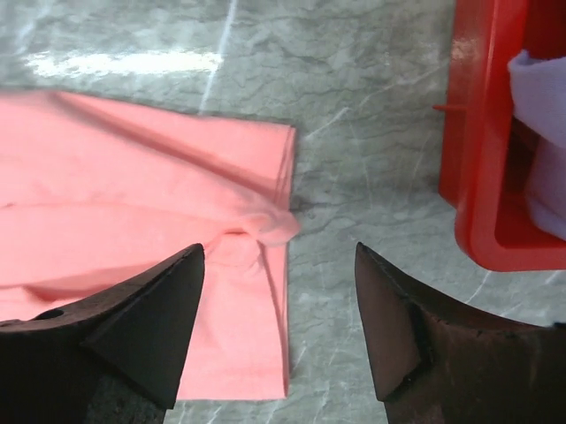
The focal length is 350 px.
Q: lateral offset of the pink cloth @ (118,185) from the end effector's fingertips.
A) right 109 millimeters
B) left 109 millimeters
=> B) left 109 millimeters
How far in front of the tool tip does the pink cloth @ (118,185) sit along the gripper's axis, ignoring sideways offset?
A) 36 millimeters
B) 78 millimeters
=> B) 78 millimeters
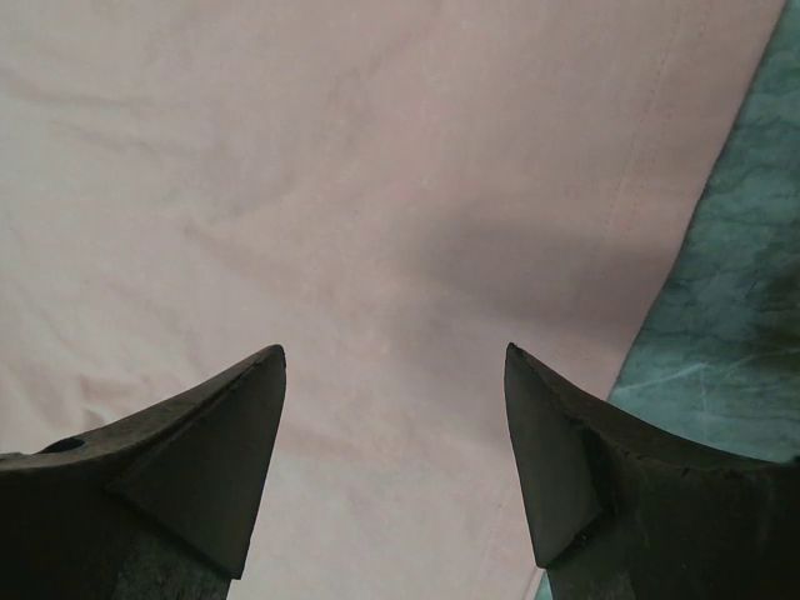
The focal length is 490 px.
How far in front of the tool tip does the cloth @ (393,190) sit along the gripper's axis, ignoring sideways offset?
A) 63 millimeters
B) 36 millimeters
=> A) 63 millimeters
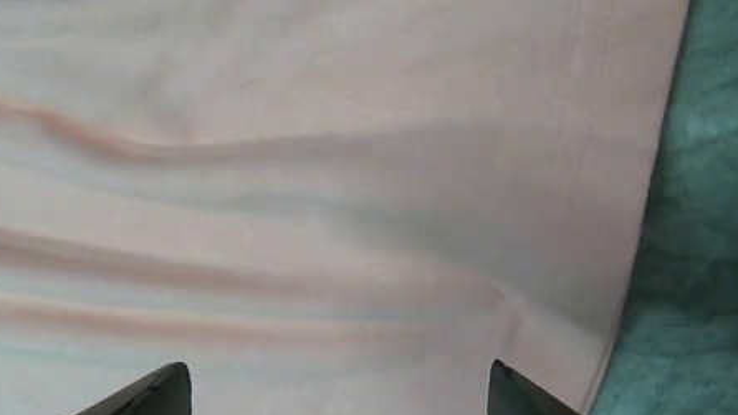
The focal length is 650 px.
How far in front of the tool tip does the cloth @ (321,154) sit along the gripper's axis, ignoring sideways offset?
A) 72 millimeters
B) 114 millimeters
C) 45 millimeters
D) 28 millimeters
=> A) 72 millimeters
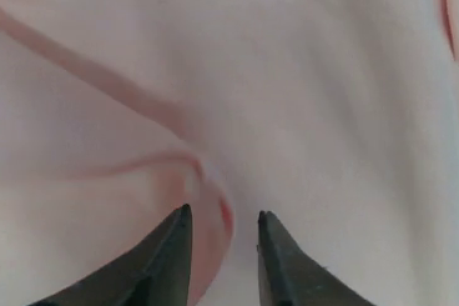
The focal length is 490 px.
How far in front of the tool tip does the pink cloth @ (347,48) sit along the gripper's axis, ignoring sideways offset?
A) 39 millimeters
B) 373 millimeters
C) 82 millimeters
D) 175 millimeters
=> C) 82 millimeters
